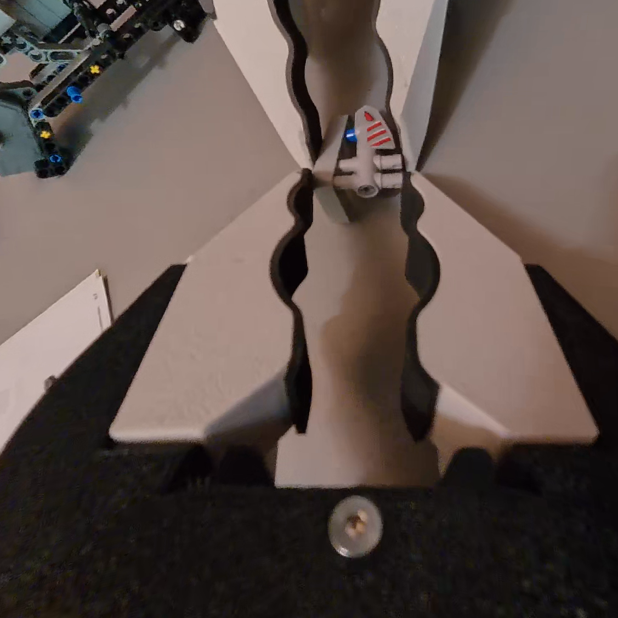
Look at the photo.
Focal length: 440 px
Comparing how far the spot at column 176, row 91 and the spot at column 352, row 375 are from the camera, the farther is the spot at column 176, row 91.
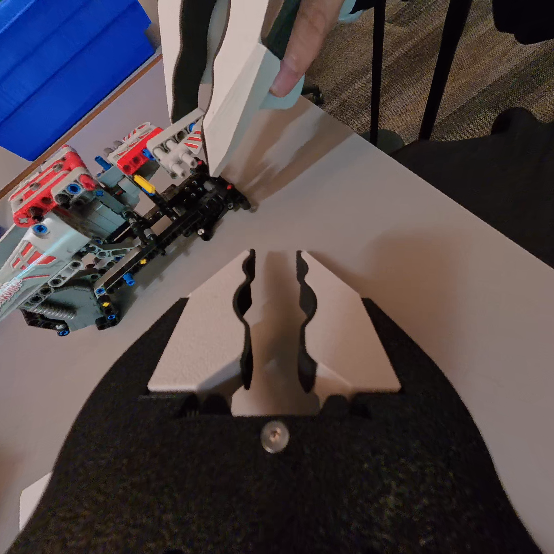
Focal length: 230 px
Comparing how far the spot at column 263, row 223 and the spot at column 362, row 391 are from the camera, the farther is the spot at column 263, row 223.
